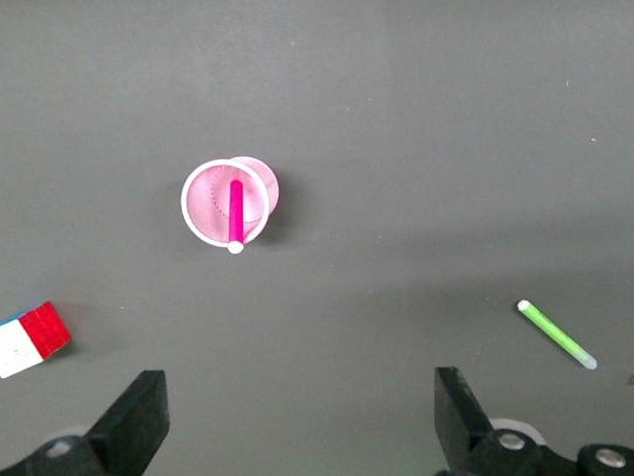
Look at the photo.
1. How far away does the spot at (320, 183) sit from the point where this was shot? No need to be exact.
553mm.
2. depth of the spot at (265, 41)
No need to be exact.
518mm.
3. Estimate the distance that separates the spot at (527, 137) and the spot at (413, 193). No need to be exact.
147mm.
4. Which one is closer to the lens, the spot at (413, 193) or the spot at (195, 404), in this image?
The spot at (413, 193).
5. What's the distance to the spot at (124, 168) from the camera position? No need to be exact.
560mm.
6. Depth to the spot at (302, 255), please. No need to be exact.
575mm.
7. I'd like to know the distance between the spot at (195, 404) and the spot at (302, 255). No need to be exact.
260mm.
